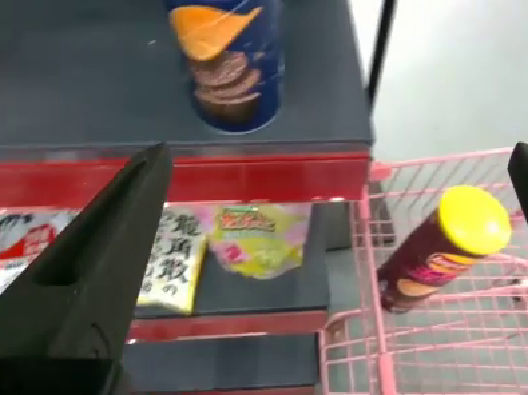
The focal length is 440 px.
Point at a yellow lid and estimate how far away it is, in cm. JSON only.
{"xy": [473, 214], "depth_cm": 40.2}
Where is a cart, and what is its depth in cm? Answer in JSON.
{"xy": [480, 347], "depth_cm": 108.4}
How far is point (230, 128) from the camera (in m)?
0.291
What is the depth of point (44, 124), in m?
0.300
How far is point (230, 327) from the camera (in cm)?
66.2
